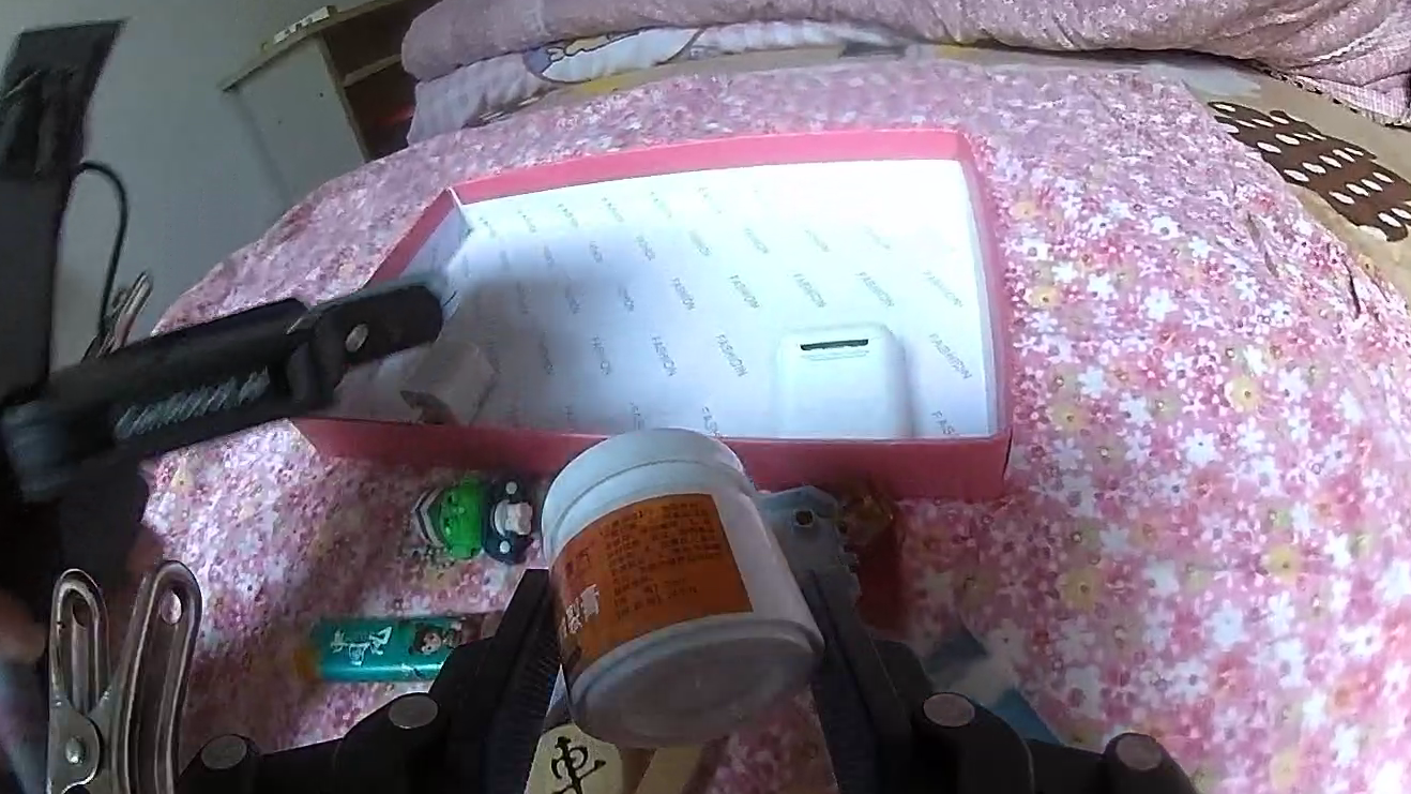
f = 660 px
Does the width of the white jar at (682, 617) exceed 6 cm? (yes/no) No.
